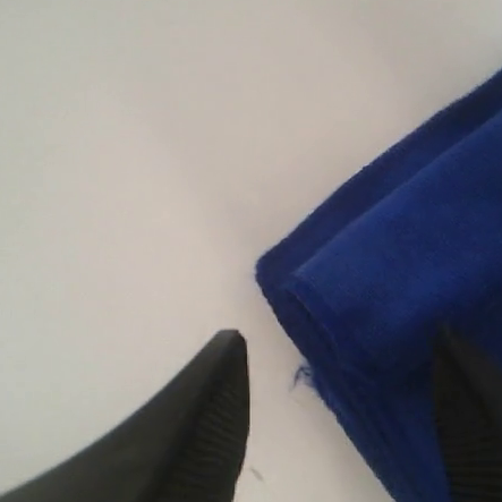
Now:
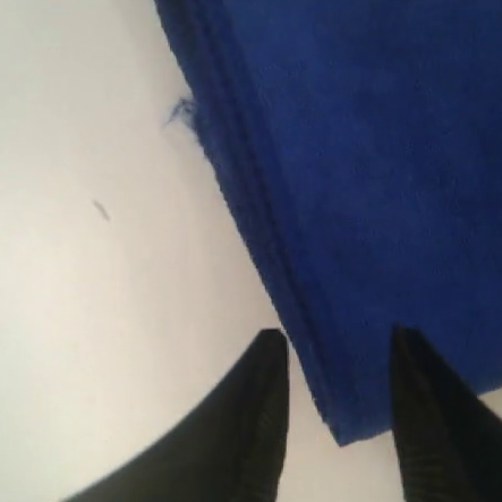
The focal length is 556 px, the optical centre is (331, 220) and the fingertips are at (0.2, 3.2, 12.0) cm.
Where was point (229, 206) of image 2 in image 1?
[355, 444]
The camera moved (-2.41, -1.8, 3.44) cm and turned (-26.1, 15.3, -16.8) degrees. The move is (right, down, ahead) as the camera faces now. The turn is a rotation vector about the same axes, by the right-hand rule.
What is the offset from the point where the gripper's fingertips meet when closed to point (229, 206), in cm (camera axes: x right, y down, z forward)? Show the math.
Match in image 1: (355, 444)
Lens distortion: small
Corrected for the turn = (355, 444) rotated by (26.1, -15.3, 16.8) degrees = (180, 160)
Shift in x = 180 - 229 = -49 px
Pixels from centre = 180 - 331 = -151 px
Depth = (focal length × move right - pixels from centre × move ahead) / shift = (556 × (-2.41) - (-151) × 3.44) / (-49) = (-1339.96 - (-519.44)) / (-49) = -820.52 / (-49) = 16.7 cm
Right of the camera = (x - centre x) × depth / focal length = (229 - 331) × 16.7 / 556 = -3.1 cm
Down from the camera = (y - centre y) × depth / focal length = (206 - 220) × 16.7 / 556 = -0.4 cm
Offset = (right, down, depth) - fingertips = (-3.1, -0.4, 16.7) - (0.2, 3.2, 12.0) = (-3.3, -3.6, 4.7) cm
Between the fingers? no
